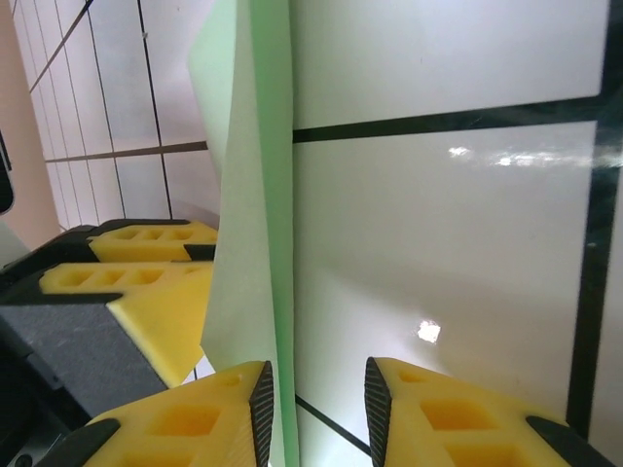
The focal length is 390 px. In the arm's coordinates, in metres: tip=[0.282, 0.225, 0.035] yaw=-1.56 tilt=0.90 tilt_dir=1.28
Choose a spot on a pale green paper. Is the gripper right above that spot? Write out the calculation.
Pale green paper: pixel (240, 60)
Going straight down, the gripper lands at: (386, 345)
Offset right in the image ≈ -0.026 m
Offset up in the image ≈ 0.076 m
Image right, in the arm's axes = (cos(yaw), sin(yaw)) = (cos(-1.56), sin(-1.56)) = (0.011, -1.000)
Image up, in the arm's axes = (-sin(yaw), cos(yaw)) = (1.000, 0.011)
Move = offset right × image right + offset up × image up = -0.026 × (0.011, -1.000) + 0.076 × (1.000, 0.011) = (0.076, 0.027) m
Goal = tip + move = (0.282, 0.225) + (0.076, 0.027) = (0.358, 0.252) m
Length of the move = √(0.076² + 0.027²) = 0.081 m
Lined up (within 0.02 m)? 0.081 ≥ 0.02, so no
